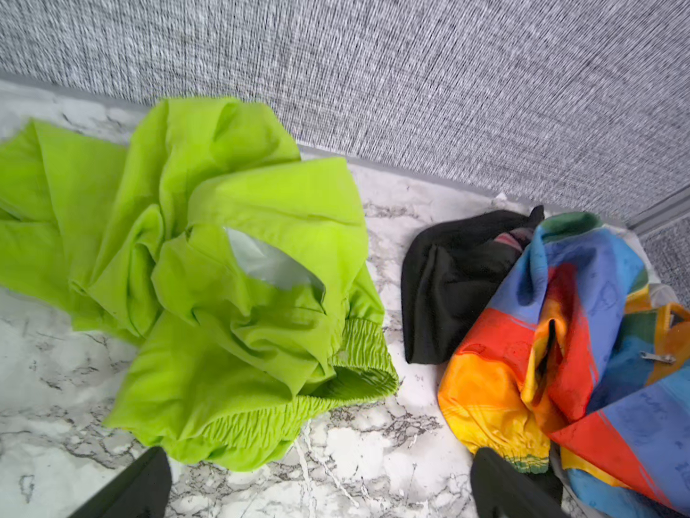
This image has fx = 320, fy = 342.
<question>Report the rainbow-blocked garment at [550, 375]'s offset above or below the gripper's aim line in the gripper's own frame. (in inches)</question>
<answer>It's 5.1 inches down in the gripper's frame.</answer>
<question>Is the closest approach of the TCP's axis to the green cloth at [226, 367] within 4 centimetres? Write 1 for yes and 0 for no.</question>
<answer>0</answer>
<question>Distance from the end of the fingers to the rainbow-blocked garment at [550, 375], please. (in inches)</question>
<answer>Estimated at 12.6 inches.</answer>
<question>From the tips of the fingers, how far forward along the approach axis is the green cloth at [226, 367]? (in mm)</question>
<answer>About 109 millimetres, forward only.</answer>
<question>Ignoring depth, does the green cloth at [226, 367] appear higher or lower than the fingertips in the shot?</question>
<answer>In the shot, the green cloth at [226, 367] appears higher than the fingertips.</answer>
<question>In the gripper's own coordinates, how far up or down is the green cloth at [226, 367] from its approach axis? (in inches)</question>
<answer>It's 2.3 inches down in the gripper's frame.</answer>
